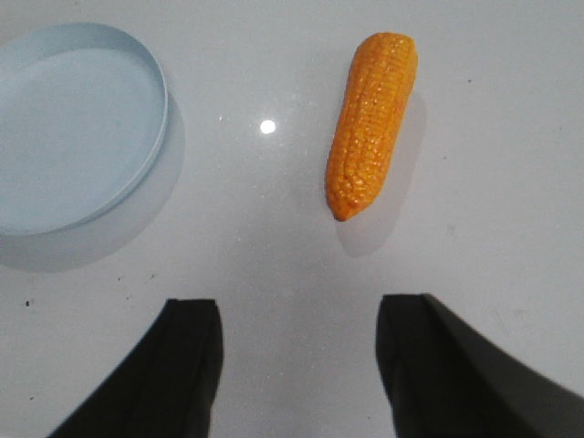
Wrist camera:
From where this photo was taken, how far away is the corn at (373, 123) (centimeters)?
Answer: Looks like 28.0 centimeters.
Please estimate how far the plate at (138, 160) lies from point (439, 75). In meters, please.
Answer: Roughly 0.233 meters in a straight line.
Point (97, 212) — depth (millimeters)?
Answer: I'd estimate 319 millimeters.
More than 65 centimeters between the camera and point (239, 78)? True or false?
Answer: False
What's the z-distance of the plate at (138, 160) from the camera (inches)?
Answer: I'd estimate 13.4 inches.
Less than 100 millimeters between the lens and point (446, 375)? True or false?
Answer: True
